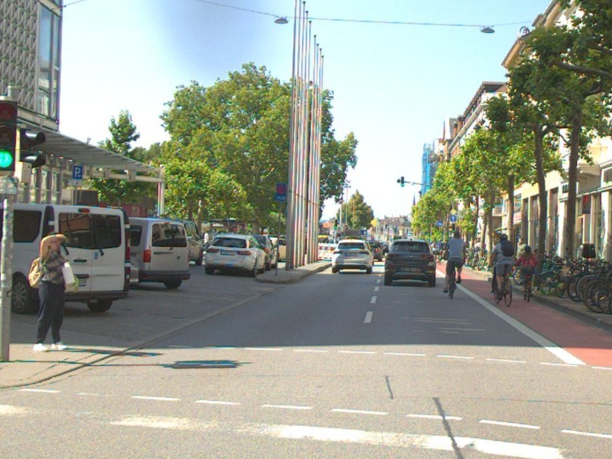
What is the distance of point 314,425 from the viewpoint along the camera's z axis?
8527 mm

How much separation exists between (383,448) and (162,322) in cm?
1215

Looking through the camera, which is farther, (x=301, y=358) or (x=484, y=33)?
(x=484, y=33)

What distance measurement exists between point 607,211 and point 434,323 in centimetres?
2949

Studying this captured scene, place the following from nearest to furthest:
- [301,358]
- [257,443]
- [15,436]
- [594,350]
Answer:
[257,443] → [15,436] → [301,358] → [594,350]

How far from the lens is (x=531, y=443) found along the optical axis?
25.2 ft

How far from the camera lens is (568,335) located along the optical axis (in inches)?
695

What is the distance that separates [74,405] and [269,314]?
12193mm

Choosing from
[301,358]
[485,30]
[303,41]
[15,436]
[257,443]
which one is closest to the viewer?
[257,443]

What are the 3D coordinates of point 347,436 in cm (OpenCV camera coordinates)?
(32, 152, 803)

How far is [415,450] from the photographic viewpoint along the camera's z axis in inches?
293

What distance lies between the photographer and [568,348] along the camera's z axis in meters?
15.3

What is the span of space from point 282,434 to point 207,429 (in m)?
0.67

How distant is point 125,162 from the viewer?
45.9m

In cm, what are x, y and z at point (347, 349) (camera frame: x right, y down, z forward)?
(60, 162, 1477)

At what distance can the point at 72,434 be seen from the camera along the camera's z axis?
27.5 feet

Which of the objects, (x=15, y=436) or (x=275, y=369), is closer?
(x=15, y=436)

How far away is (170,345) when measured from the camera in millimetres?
15661

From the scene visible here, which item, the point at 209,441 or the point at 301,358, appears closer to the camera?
the point at 209,441

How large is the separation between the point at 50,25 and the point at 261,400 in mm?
32492

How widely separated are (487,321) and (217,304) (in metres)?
6.81

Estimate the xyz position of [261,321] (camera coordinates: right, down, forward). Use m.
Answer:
(-0.83, 1.68, 20.05)

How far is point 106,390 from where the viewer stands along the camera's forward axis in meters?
10.8
